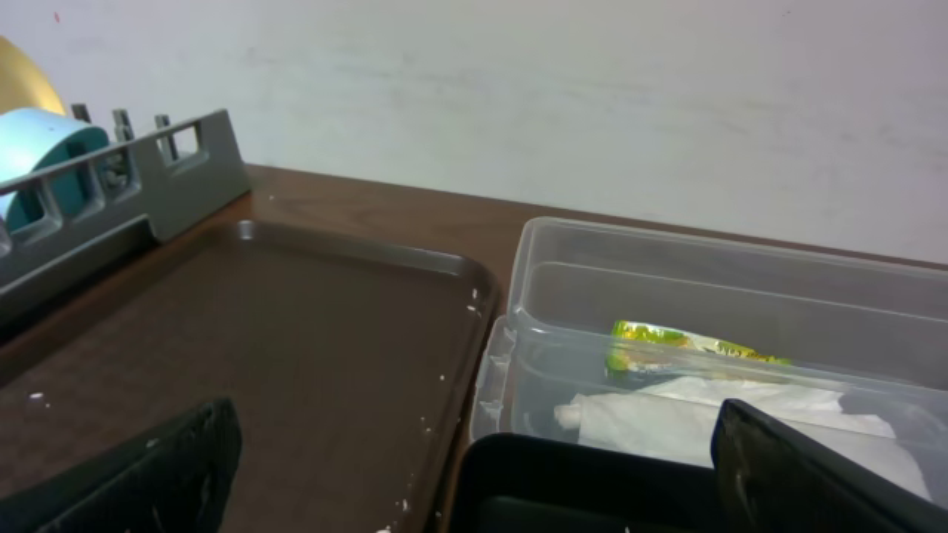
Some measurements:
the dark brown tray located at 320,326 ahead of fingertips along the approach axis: 24.8 centimeters
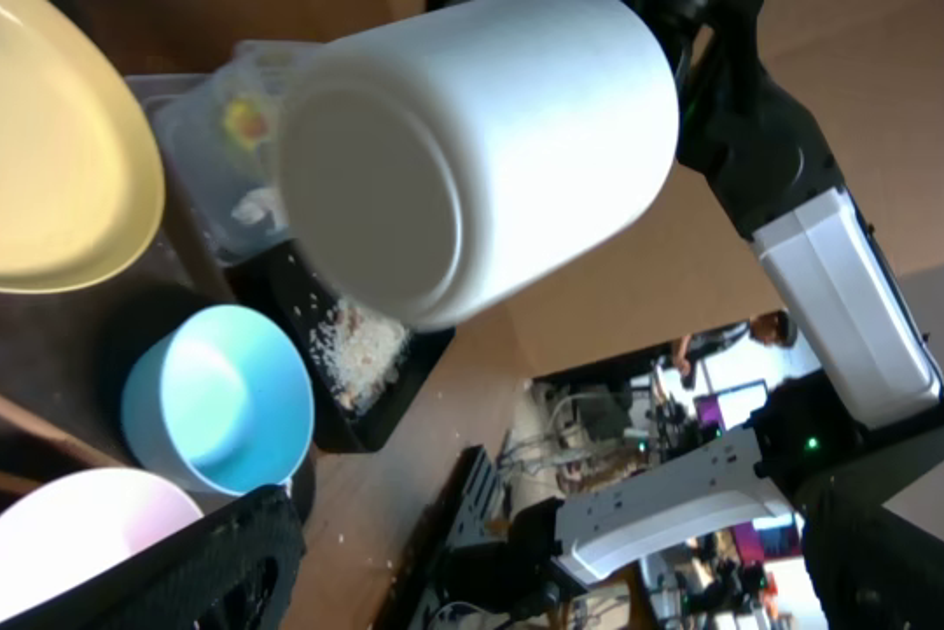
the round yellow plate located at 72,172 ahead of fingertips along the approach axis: 26.2 centimeters
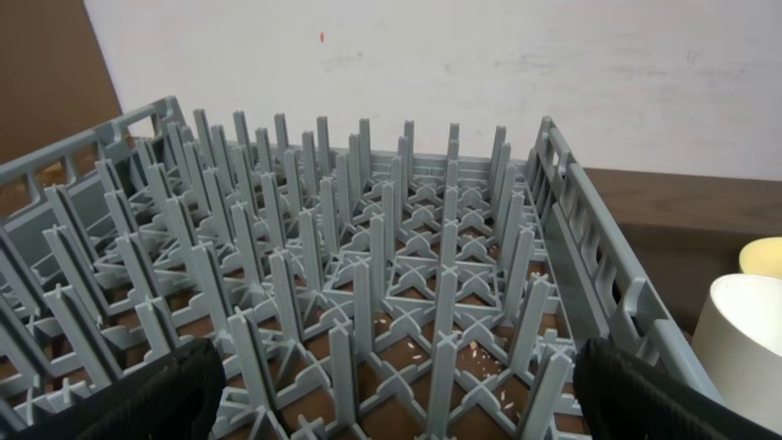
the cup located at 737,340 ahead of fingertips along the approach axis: 8.8 centimeters
